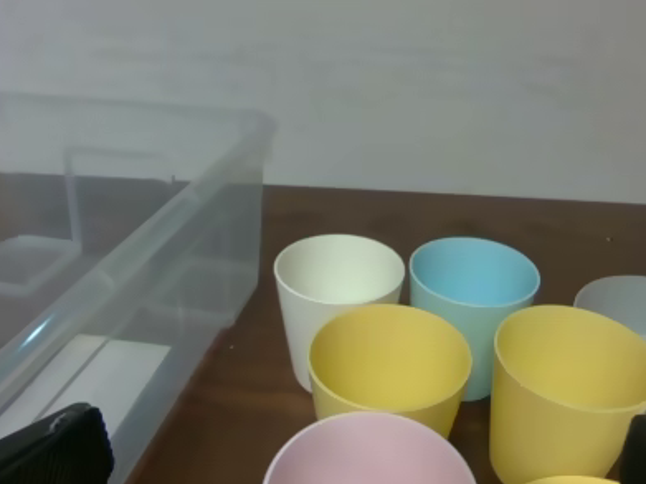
How far off is the spot at [463, 225] from whoever took this picture?
A. 17.4 centimeters
B. 30.6 centimeters
C. 54.0 centimeters
Answer: C
How far off is the spot at [361, 9] from whoever took this picture?
A. 52.3 centimeters
B. 100.4 centimeters
Answer: A
How far off is the spot at [261, 389] from whoever took this picture?
A. 34.3 centimeters
B. 59.8 centimeters
Answer: A
How far off is the spot at [189, 228] from whoever took this picture?
A. 26.8 centimeters
B. 13.3 centimeters
Answer: A
How far off is the spot at [341, 103] from whoever took this picture?
A. 57.0 centimeters
B. 40.4 centimeters
Answer: A
